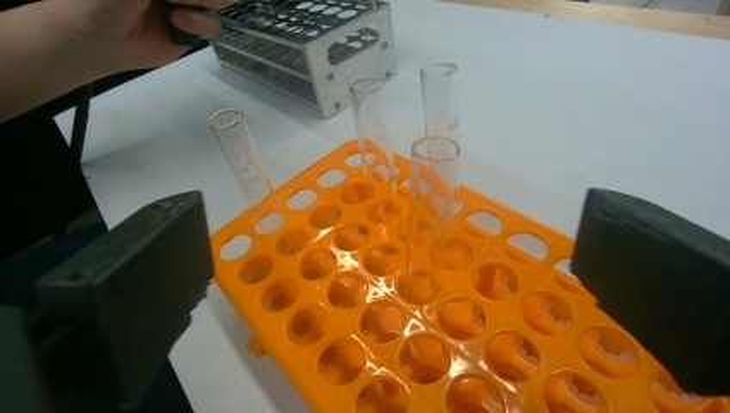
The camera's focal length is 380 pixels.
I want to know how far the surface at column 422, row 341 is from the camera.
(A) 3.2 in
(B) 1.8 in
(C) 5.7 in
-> (C) 5.7 in
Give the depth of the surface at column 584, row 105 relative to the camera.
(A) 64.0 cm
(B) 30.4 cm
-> (B) 30.4 cm
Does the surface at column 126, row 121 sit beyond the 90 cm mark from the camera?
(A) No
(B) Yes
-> (A) No
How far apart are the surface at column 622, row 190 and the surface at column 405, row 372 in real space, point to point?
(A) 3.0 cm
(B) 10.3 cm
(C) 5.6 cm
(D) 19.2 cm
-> (D) 19.2 cm
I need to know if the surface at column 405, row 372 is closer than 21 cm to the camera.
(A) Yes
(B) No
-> (A) Yes
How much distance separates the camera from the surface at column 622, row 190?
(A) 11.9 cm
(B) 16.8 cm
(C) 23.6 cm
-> (C) 23.6 cm
